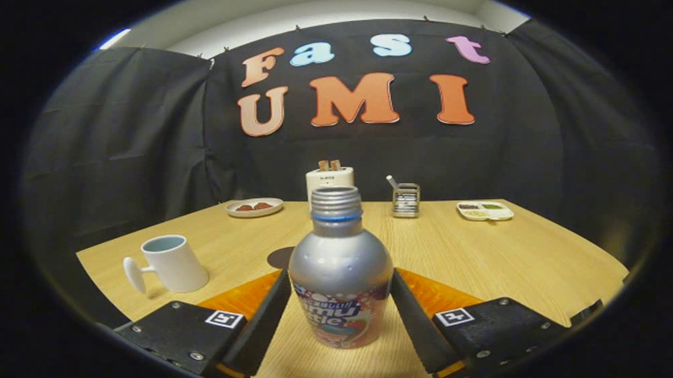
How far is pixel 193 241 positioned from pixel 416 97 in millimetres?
951

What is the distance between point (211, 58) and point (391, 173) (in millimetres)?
1314

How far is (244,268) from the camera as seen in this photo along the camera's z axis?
365mm

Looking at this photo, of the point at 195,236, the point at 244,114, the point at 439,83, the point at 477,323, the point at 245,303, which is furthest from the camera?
the point at 244,114

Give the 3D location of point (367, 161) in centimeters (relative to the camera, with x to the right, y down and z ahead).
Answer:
(12.5, -12.7, 87.8)

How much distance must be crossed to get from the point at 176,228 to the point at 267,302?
0.689 metres

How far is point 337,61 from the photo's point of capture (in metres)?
0.805

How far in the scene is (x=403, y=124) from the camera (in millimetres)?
807

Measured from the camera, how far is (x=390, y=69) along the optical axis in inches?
30.06

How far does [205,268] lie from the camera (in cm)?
34.9

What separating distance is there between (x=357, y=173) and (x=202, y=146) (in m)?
0.839

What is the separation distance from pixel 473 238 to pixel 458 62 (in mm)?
818

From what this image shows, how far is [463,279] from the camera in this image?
0.966ft

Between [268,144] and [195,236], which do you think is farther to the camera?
[268,144]

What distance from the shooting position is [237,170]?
104.4cm

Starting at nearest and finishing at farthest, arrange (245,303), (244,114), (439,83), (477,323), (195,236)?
(477,323), (245,303), (195,236), (439,83), (244,114)

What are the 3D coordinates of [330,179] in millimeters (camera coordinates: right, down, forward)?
(-16, -28, 598)

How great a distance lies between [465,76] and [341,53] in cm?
54.0

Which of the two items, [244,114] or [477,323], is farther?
[244,114]

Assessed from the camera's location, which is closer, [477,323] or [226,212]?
[477,323]

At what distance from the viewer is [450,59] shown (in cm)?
68.4

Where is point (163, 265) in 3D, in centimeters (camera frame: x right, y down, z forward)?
(-24.9, 12.3, 22.5)

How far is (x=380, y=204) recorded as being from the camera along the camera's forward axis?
2.526ft
